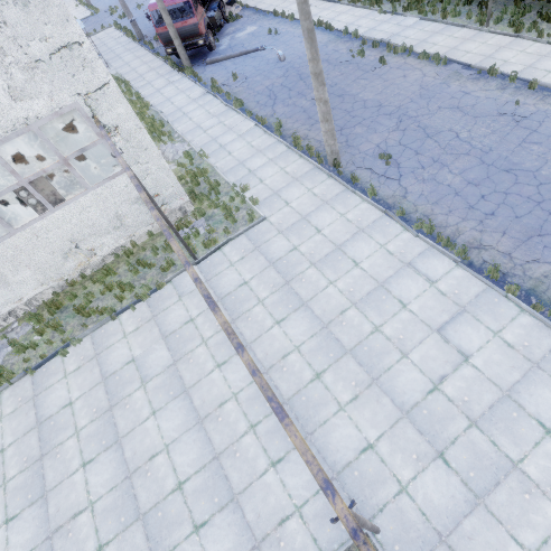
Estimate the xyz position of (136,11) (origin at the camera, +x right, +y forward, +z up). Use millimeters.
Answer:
(-14656, 38371, 28086)

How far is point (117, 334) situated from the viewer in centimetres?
1199

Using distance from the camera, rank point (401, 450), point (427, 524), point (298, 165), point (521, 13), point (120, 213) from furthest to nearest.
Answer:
point (521, 13)
point (298, 165)
point (120, 213)
point (401, 450)
point (427, 524)

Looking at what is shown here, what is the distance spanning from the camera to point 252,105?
18718 millimetres

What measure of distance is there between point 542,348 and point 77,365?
12824mm

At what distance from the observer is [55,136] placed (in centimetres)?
2311

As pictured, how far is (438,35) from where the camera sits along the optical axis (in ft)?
58.4

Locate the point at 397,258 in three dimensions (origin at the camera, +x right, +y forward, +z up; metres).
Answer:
(3.67, 10.47, 0.53)

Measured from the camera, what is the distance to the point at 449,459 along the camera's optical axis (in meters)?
7.24

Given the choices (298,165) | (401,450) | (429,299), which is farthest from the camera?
(298,165)

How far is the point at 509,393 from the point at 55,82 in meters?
13.9

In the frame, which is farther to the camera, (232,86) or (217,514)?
(232,86)

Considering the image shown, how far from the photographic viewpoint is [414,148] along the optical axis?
13.1m

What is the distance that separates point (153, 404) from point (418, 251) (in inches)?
339

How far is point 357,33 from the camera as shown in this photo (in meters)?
20.2

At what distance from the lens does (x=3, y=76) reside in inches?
378

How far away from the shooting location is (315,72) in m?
11.1

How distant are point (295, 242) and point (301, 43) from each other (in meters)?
16.8

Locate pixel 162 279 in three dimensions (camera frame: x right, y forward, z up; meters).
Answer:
(-3.86, 12.87, -0.11)

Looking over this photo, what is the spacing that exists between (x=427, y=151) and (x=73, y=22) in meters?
11.6

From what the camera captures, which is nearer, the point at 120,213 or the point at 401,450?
the point at 401,450

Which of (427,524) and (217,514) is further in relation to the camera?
(217,514)

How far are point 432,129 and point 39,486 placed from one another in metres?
16.8
